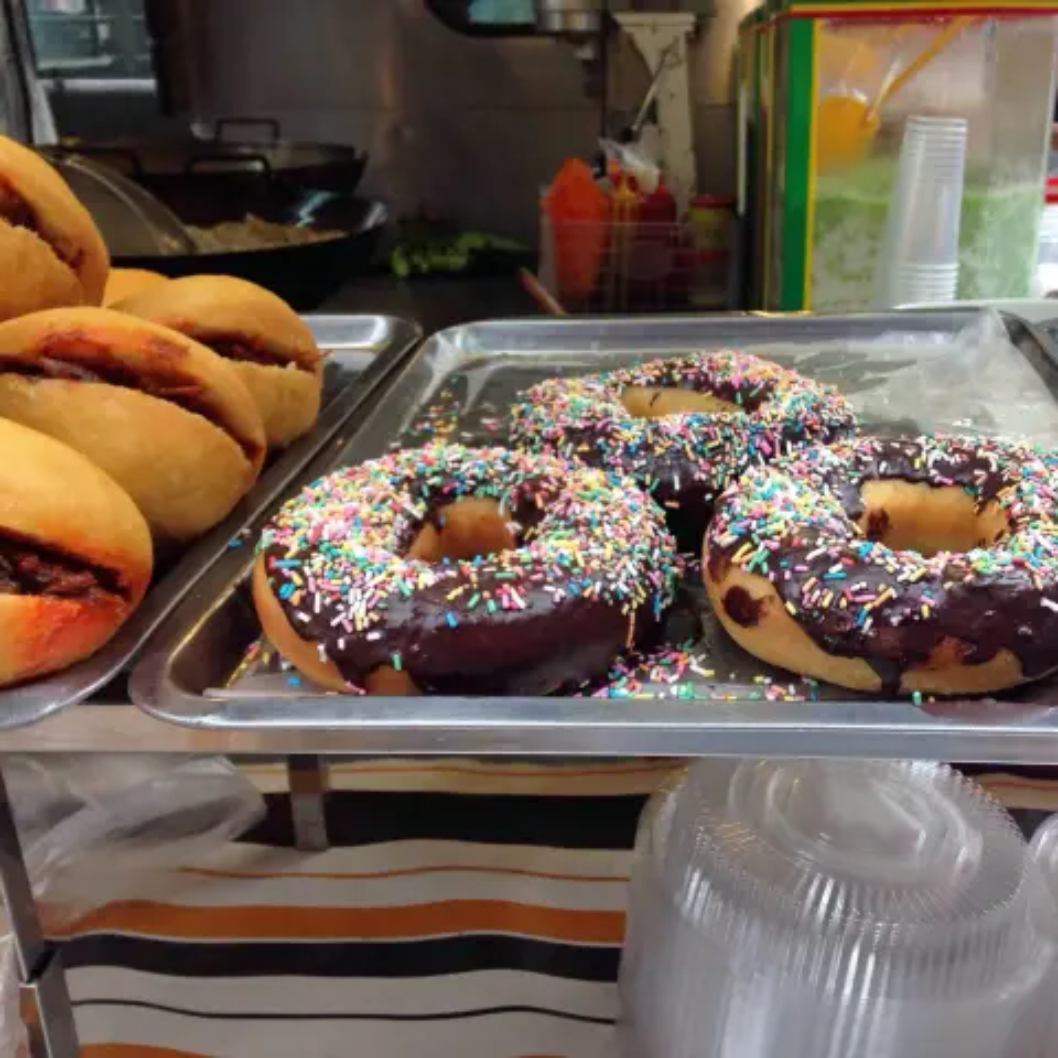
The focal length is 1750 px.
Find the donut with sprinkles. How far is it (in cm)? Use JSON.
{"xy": [929, 563], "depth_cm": 41.2}
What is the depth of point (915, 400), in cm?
59.8
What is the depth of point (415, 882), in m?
0.49
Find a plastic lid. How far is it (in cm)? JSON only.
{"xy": [851, 876], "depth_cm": 40.3}
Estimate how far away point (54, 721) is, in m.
0.37
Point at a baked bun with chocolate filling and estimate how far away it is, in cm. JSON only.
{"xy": [133, 408], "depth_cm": 42.5}
